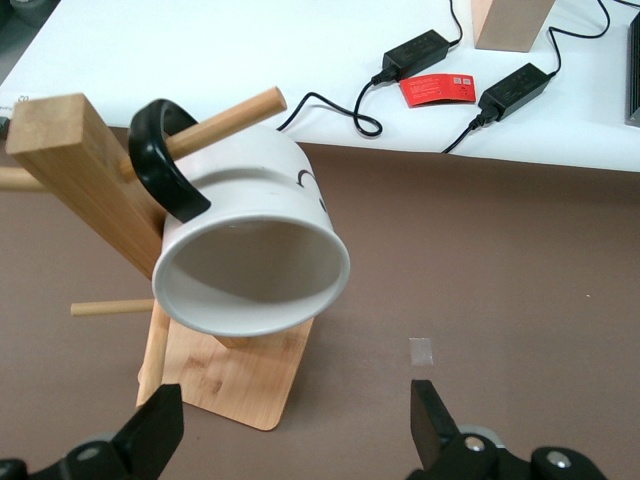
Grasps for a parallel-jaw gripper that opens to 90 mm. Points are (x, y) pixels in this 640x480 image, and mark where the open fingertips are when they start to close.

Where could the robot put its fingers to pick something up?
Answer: [[491, 80], [538, 108]]

